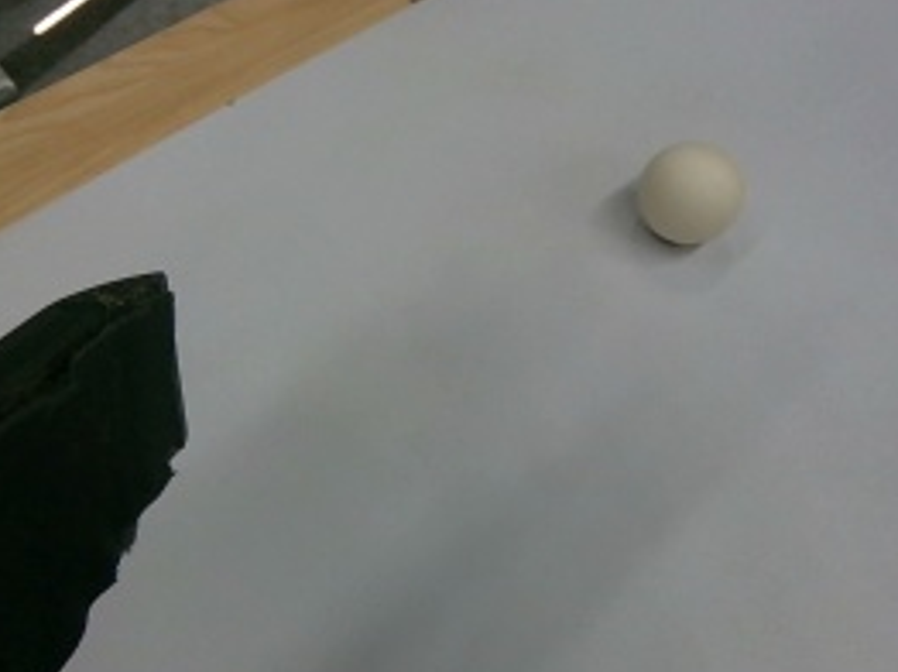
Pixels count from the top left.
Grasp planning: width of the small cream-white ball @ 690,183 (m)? 0.038 metres, roughly.
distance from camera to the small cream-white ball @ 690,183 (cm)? About 27.7 centimetres from the camera.
